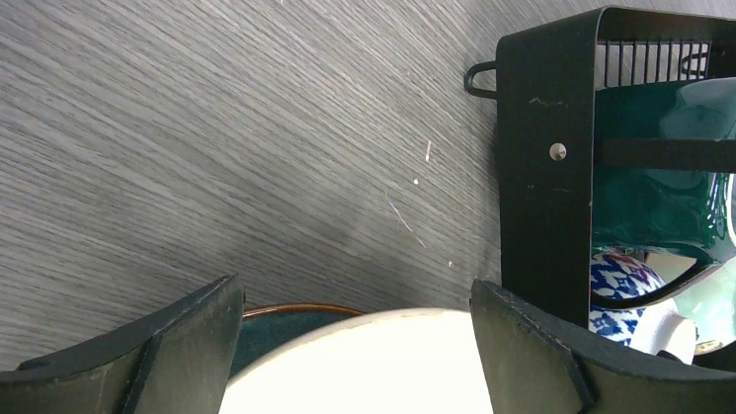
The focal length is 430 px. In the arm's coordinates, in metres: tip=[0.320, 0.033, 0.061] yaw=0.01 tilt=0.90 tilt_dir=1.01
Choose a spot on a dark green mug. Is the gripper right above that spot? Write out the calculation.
Dark green mug: at (687, 213)
Spot straight below the gripper: (291, 259)
Offset right in the picture ≈ 0.137 m
Offset up in the picture ≈ 0.022 m
Picture right, in the arm's axes = (cos(yaw), sin(yaw)) = (cos(0.01), sin(0.01)) = (1.000, 0.010)
Picture up, in the arm's axes = (-sin(yaw), cos(yaw)) = (-0.010, 1.000)
Move = offset right * picture right + offset up * picture up = 0.137 * (1.000, 0.010) + 0.022 * (-0.010, 1.000) = (0.137, 0.023) m
New position = tip + move = (0.320, 0.033) + (0.137, 0.023) = (0.457, 0.056) m
Distance to move = sqrt(0.137^2 + 0.023^2) = 0.139 m
Lined up (within 0.02 m)? 0.139 >= 0.02, so no
